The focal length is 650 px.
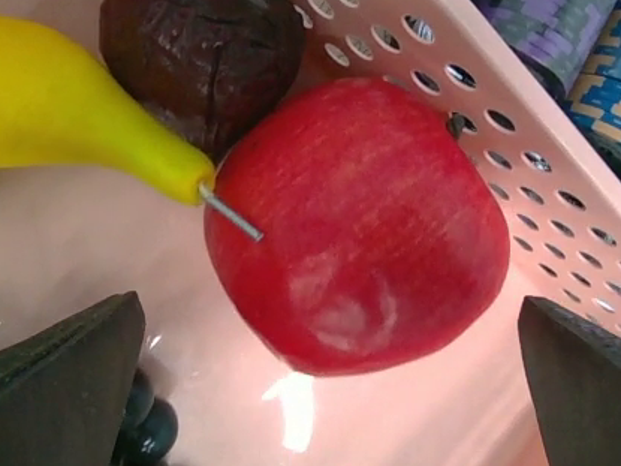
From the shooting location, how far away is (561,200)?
0.547 feet

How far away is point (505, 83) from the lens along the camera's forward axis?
141 millimetres

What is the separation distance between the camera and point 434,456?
0.796 feet

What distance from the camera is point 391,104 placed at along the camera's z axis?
0.526ft

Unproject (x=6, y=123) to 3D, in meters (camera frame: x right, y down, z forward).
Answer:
(-0.071, -0.026, 0.154)

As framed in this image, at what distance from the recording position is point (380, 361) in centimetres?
16.5

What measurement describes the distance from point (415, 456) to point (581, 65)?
149 mm

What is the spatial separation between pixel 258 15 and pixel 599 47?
0.363 ft

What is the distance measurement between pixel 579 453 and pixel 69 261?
0.145m

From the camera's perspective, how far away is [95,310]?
0.432 ft

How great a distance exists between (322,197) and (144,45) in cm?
5.7

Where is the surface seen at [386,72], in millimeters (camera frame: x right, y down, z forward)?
(21, -44, 177)

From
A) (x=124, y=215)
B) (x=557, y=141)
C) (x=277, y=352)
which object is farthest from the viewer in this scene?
(x=124, y=215)

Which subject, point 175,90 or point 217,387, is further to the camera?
point 217,387

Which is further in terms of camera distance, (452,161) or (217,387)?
(217,387)

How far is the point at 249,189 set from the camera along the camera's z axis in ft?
0.521

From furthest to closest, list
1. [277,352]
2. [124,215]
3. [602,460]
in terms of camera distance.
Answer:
[124,215], [277,352], [602,460]

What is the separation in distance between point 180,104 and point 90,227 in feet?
0.169

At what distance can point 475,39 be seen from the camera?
0.137m

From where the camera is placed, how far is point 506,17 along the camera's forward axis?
0.584 feet

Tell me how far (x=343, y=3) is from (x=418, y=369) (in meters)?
0.133

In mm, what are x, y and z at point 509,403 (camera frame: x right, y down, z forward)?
(78, 67, 249)

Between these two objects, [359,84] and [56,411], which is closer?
[56,411]
